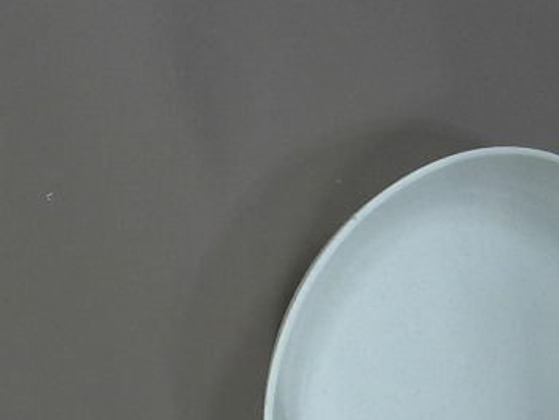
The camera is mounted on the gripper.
Point <171, 417> sits 28.0 cm from the camera.
The camera is separated from point <220, 185> by 28.2 cm.
In this image, the depth of point <373, 161> is roughly 30.9 cm.
Measured in 3D, the distance from point <301, 282> to point <123, 5> is 11.9 cm.
Seen from the camera, point <211, 371> lies at a depth of 28.6 cm.
